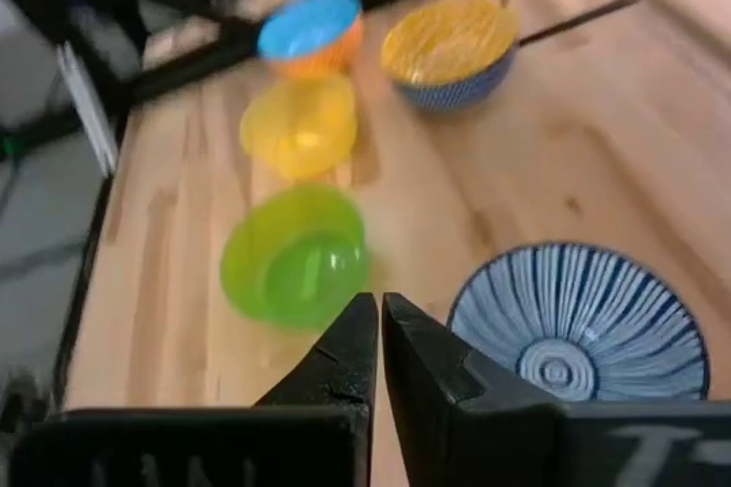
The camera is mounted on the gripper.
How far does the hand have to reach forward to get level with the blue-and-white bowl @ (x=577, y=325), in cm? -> 13.3 cm
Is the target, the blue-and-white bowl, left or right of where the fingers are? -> right
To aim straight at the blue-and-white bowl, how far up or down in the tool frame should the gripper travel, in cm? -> 8.3 cm down
